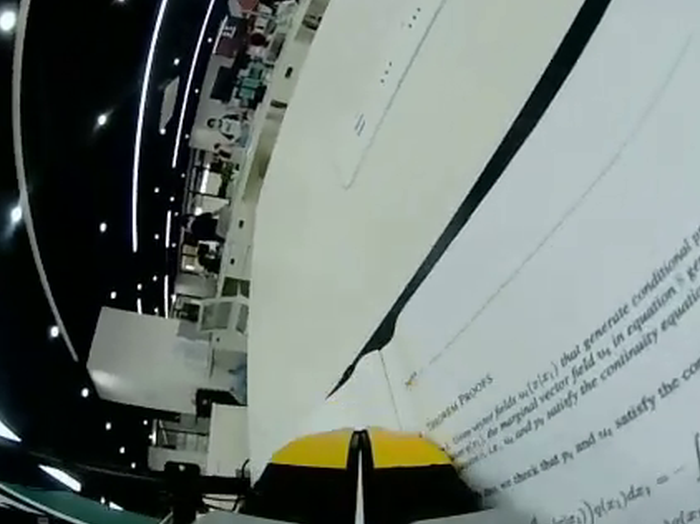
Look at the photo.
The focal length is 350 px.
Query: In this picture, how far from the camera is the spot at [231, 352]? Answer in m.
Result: 3.67 m.
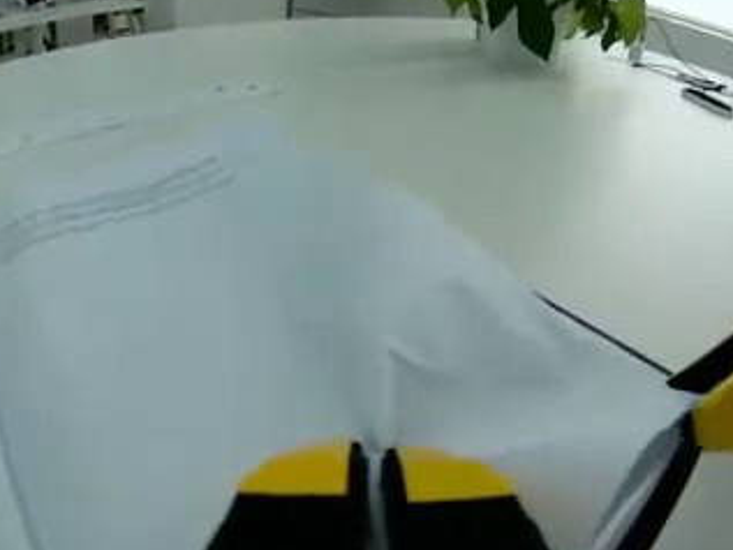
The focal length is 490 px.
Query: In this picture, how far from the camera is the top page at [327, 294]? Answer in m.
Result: 0.18 m.
